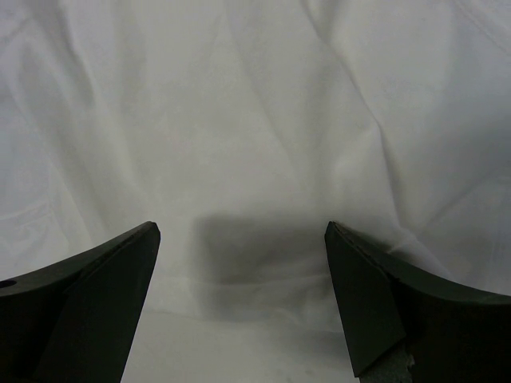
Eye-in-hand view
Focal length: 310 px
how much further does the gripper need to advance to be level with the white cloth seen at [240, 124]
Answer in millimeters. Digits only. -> 42
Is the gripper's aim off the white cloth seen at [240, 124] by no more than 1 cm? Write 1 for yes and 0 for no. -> 0
